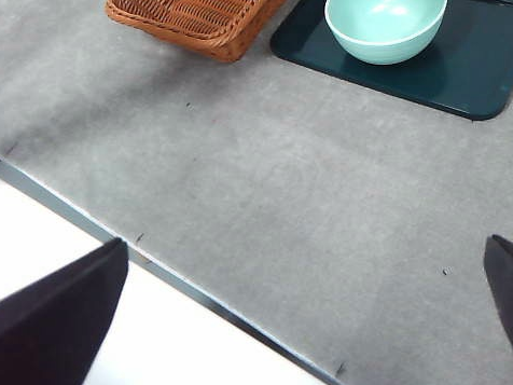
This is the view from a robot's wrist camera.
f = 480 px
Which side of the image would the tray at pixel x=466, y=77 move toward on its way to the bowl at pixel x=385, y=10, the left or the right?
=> Left.
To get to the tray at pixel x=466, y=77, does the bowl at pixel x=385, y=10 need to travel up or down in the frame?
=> Down.
